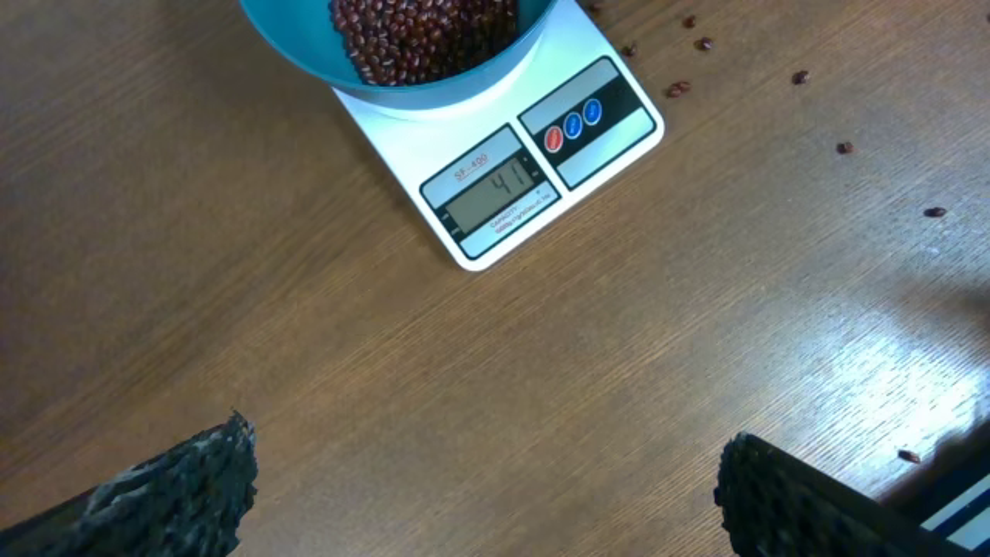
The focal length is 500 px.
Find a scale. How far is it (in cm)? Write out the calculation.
Location: (500, 157)
Edges: (402, 185), (607, 40)
Size in the image = sqrt((607 - 402)^2 + (185 - 40)^2) = 251 px
Real size: about 15.3 cm
Depth = focal length * real size / size in the image = 500 * 15.3 / 251 = 30.5 cm
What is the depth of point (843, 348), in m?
0.30
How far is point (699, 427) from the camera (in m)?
0.30
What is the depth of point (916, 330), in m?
0.30
